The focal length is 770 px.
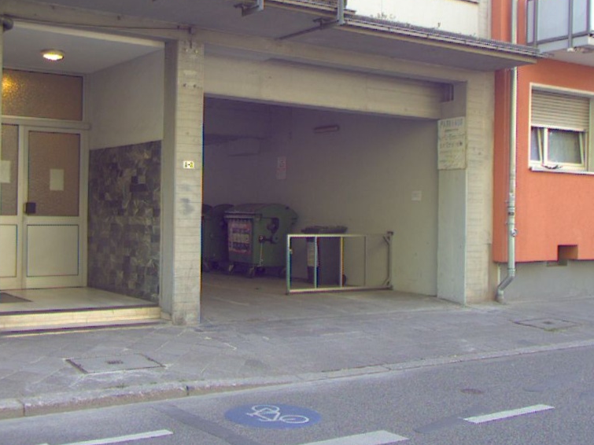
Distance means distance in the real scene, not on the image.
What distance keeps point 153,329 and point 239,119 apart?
26.9ft

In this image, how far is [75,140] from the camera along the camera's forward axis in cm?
1097

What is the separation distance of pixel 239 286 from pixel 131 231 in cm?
311

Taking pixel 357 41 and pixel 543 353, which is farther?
pixel 357 41

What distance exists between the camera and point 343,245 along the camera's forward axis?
14.9m

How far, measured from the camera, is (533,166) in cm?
1345

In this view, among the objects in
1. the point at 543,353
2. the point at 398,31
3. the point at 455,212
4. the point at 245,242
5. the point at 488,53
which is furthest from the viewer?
the point at 245,242

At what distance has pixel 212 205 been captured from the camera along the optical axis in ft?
54.2

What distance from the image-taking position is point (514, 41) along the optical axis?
13.1m

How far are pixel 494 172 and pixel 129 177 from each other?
6.06 metres

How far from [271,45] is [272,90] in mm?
884

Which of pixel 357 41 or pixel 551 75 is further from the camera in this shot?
pixel 551 75

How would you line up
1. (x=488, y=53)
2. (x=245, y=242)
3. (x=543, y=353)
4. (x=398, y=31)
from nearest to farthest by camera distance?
(x=543, y=353), (x=398, y=31), (x=488, y=53), (x=245, y=242)

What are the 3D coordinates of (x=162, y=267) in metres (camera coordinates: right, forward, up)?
(-1.64, 9.34, -0.54)

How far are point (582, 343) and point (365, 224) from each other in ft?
17.3

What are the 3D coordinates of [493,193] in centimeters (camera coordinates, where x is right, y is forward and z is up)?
(306, 1297, 45)

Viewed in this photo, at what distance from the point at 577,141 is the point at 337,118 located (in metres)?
4.26

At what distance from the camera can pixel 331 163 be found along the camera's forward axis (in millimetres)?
15135

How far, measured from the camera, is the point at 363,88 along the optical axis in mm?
12031

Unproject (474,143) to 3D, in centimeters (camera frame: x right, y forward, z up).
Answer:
(273, 1280, 120)

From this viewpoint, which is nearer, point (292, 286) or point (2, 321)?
point (2, 321)

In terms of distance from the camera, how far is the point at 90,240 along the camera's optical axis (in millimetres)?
11075

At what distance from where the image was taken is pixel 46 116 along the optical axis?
422 inches
